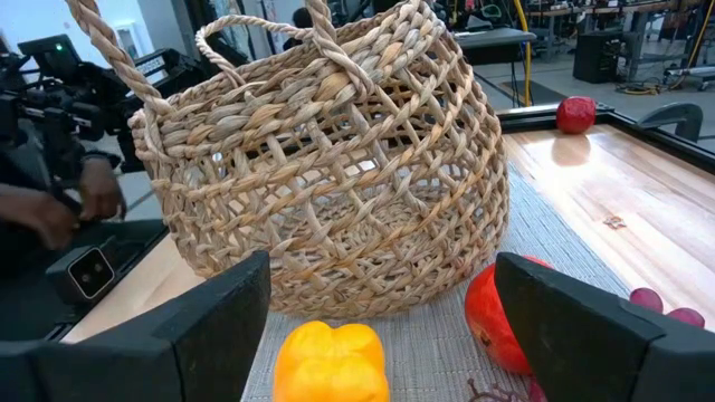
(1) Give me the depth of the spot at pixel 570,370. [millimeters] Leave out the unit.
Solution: 76
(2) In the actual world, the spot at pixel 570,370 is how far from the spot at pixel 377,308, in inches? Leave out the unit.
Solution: 7.4
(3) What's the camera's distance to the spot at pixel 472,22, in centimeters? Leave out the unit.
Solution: 133.5
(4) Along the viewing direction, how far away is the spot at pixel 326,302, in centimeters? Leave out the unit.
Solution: 24.7
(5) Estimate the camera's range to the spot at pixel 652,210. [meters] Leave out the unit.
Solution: 0.400
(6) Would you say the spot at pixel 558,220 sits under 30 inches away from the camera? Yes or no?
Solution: Yes.
